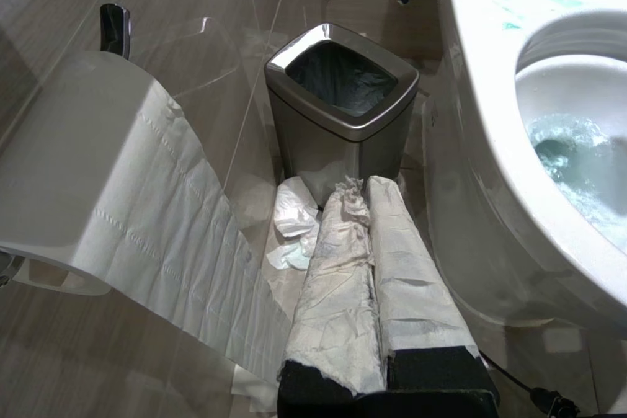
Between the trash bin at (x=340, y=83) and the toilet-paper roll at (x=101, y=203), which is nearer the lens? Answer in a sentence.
Comparing how far the toilet-paper roll at (x=101, y=203) and the trash bin at (x=340, y=83) are from the camera, the nearer is the toilet-paper roll.

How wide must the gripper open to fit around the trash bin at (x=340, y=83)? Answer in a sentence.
The breadth of the trash bin at (x=340, y=83) is about 10in.

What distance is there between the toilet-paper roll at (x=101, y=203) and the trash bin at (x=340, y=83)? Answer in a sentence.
The distance separating the toilet-paper roll at (x=101, y=203) and the trash bin at (x=340, y=83) is roughly 25in.

